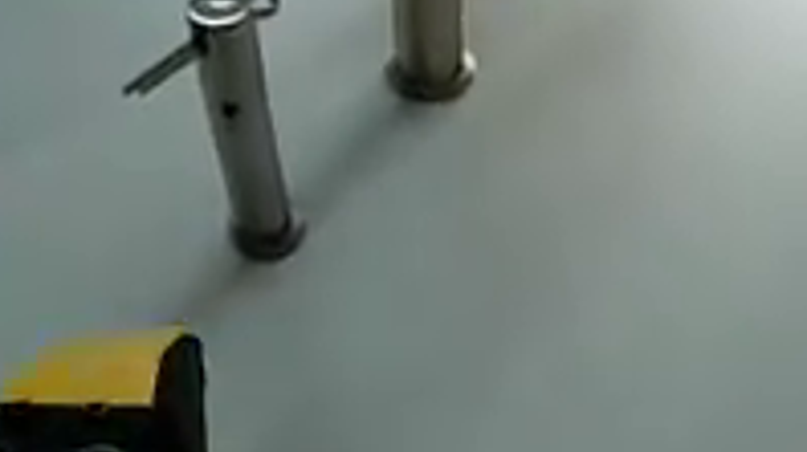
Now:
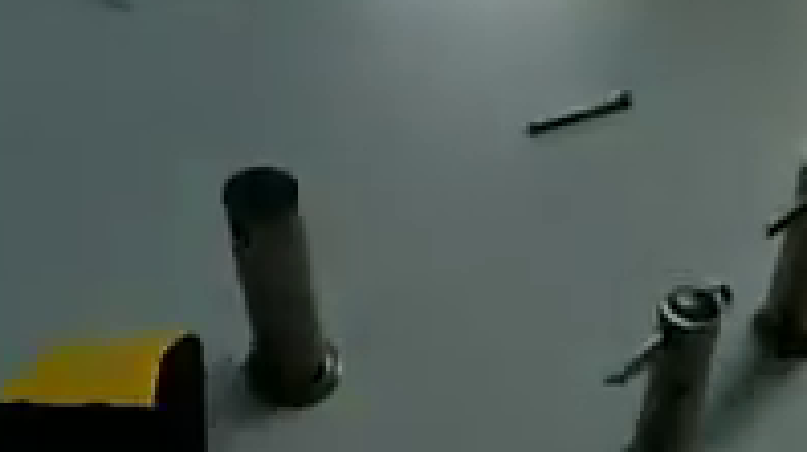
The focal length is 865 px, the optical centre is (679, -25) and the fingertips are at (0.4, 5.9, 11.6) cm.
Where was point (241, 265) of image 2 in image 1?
out of view
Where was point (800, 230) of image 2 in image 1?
out of view
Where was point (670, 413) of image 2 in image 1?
[234, 141]
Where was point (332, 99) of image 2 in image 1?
out of view
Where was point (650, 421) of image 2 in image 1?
[228, 161]
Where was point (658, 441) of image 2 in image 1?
[243, 185]
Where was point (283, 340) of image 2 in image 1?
out of view
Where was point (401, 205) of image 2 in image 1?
[55, 13]
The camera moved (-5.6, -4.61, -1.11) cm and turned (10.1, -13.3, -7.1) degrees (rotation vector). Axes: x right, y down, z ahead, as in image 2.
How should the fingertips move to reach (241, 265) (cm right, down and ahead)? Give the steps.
In image 1: out of view, so can't triangulate
Estimated depth ≈ 17.8 cm
Right of the camera ≈ -10.4 cm
Down from the camera ≈ 6.9 cm
Offset = (right, down, depth) - fingertips = (-10.4, 6.9, 17.8) - (0.4, 5.9, 11.6) = (-10.8, 1.0, 6.2) cm
Would closing now pinch that exact spot? no
